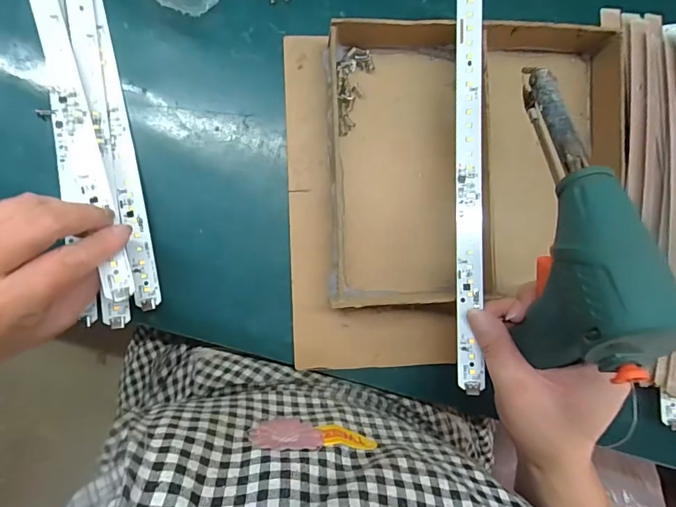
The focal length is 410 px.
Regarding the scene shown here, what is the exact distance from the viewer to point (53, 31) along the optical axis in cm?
28.9

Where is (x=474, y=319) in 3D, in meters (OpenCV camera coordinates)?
(0.089, 0.043, 0.268)

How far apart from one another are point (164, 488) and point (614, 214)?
0.770ft

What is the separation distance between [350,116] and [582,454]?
27.6 cm

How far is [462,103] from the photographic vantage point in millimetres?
294

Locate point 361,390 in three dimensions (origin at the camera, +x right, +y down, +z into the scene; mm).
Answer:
(20, 115, 342)

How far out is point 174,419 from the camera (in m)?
0.220

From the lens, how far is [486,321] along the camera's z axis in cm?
26.1

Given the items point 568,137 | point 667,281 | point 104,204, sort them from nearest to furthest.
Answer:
point 667,281 → point 568,137 → point 104,204

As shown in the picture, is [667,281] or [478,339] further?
[478,339]

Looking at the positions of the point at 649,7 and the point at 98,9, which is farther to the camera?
the point at 649,7

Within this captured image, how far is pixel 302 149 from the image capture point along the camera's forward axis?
0.317 metres

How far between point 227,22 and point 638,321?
1.084 ft

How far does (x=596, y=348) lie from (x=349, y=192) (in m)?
0.198

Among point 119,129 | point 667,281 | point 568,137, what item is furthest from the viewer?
point 119,129

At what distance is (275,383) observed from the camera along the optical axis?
335 millimetres

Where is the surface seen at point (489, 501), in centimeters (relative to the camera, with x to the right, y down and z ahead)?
(7.8, 12.8, 21.1)

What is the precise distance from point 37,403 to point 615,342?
1.292 m

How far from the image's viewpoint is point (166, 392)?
349 mm

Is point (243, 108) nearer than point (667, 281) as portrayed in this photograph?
No

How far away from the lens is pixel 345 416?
263 millimetres

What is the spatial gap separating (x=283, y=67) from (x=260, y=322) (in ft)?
0.654

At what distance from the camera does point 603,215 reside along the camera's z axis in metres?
0.193
